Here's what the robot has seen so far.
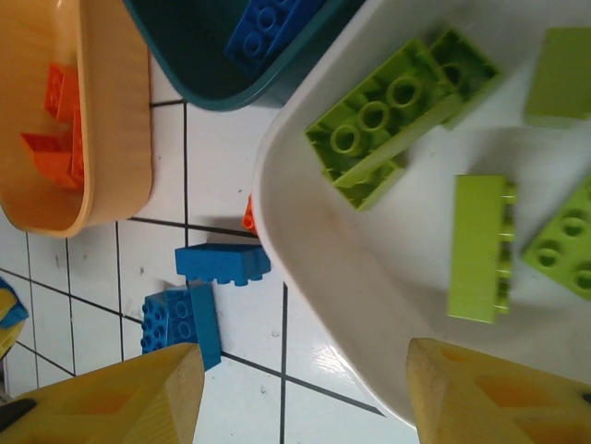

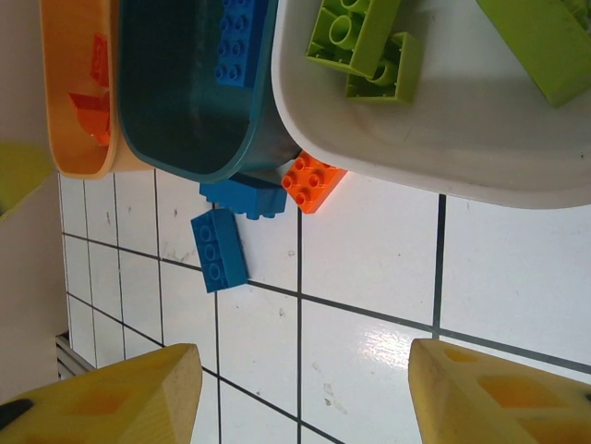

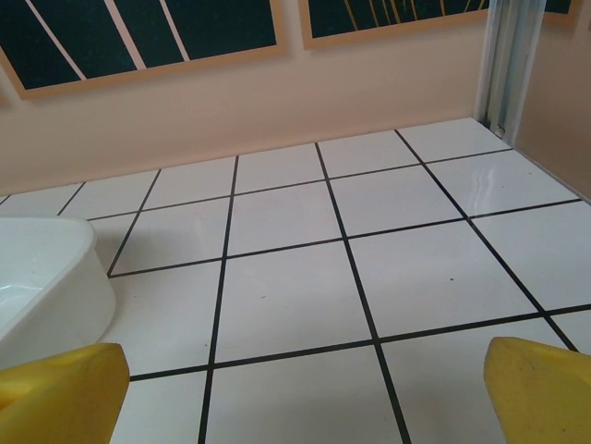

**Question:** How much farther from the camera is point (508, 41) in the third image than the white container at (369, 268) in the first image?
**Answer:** 19.8 cm

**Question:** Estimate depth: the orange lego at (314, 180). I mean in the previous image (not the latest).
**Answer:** about 23.6 cm

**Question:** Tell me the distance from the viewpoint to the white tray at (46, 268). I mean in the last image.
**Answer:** about 28.6 cm

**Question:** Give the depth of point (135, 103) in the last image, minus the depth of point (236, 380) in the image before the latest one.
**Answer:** 12.5 cm

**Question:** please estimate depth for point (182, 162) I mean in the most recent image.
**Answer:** about 49.8 cm

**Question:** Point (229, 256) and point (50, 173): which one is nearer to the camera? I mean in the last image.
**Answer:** point (229, 256)

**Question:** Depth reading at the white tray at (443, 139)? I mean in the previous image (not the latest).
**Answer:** about 19.1 cm

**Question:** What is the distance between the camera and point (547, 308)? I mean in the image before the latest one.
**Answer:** about 16.8 cm

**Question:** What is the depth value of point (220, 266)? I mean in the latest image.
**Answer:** about 29.1 cm

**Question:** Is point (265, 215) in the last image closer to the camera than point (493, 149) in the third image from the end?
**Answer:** no

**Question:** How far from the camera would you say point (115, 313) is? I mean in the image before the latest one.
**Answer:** about 48.4 cm

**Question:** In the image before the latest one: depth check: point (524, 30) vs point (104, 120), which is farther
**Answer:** point (104, 120)

